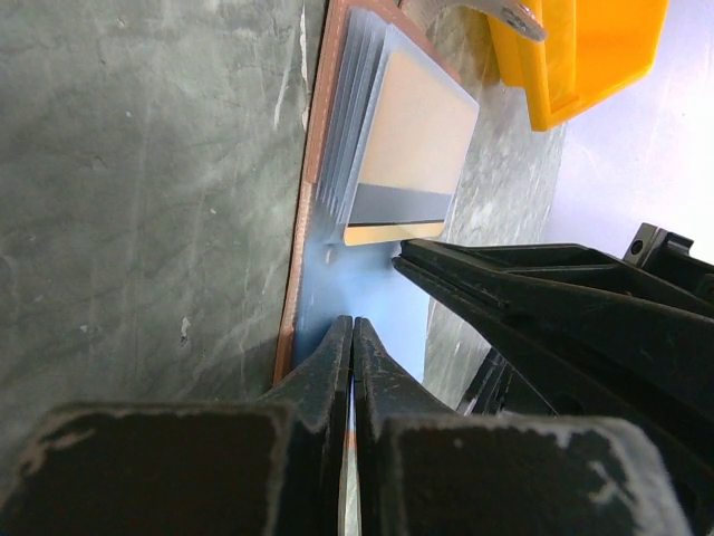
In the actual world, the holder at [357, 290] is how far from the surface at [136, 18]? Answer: Around 109 mm
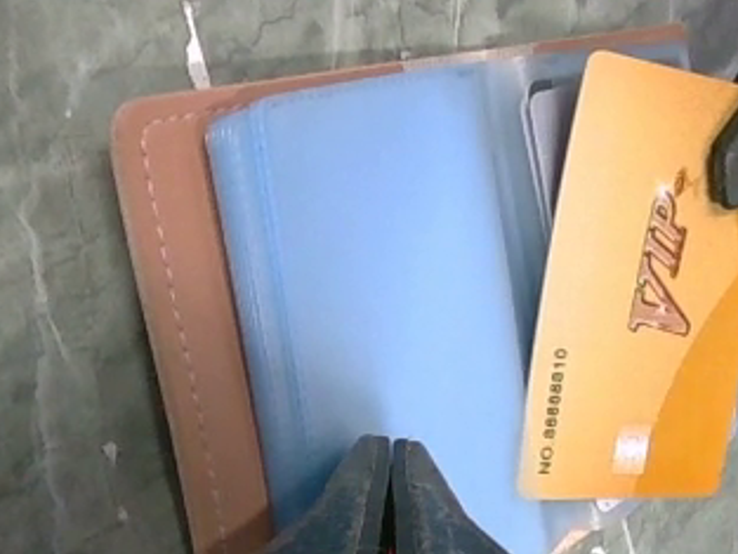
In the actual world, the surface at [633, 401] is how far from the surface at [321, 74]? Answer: Around 90 mm
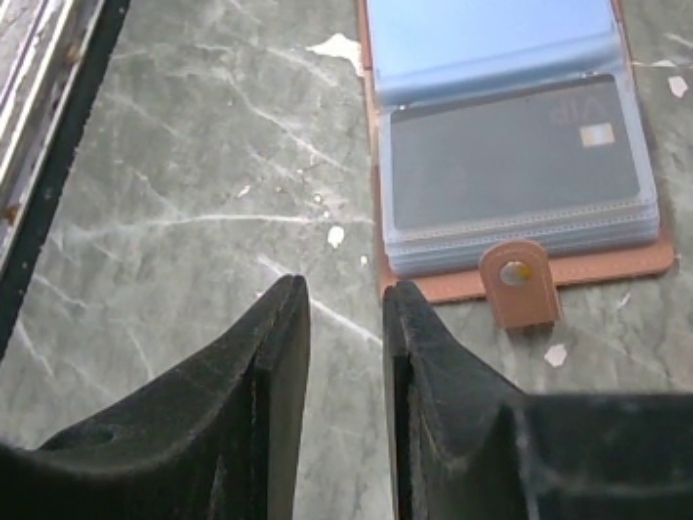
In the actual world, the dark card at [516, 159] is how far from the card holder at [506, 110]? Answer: Around 22 mm
